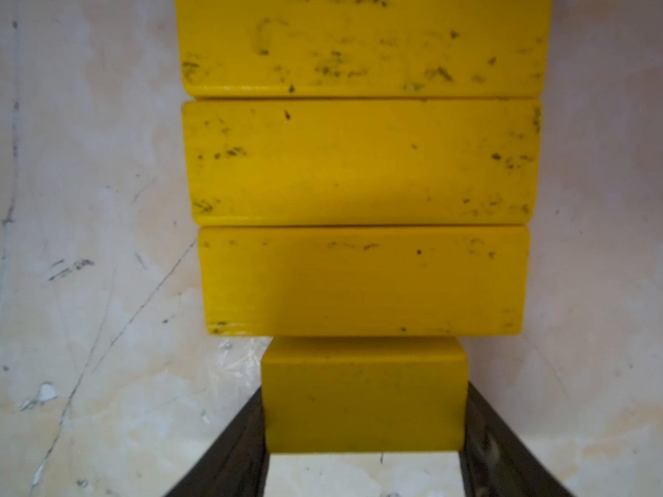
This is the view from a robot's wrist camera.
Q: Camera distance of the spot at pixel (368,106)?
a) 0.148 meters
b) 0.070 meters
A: b
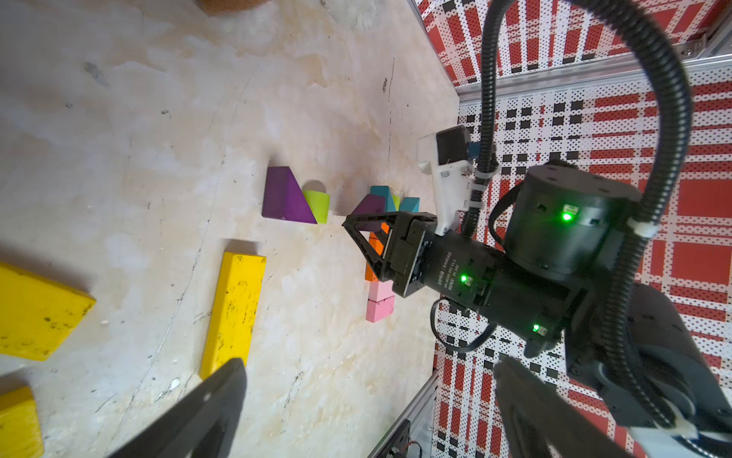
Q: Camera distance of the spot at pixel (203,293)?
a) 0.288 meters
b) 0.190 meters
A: b
